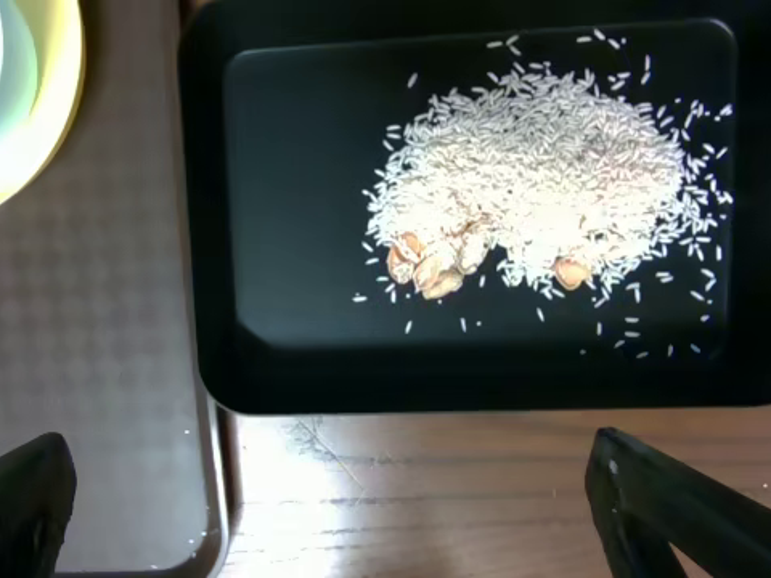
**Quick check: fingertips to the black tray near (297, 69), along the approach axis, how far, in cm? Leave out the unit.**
21.0

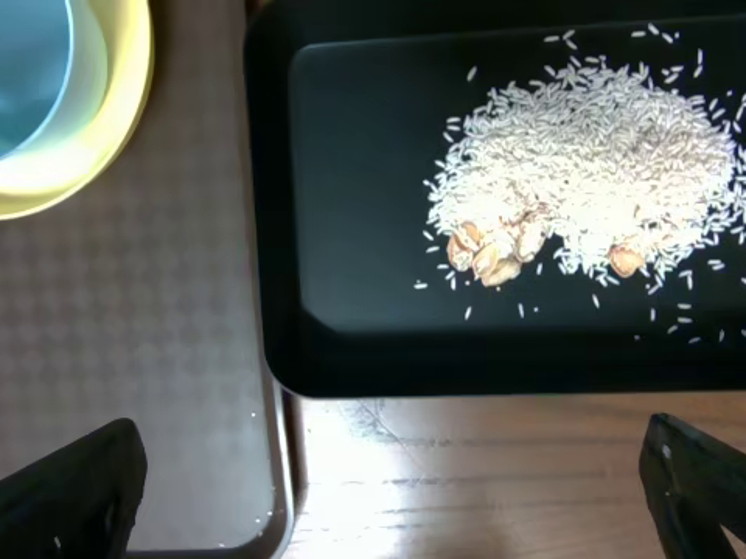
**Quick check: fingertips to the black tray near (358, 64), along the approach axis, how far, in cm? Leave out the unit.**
21.0

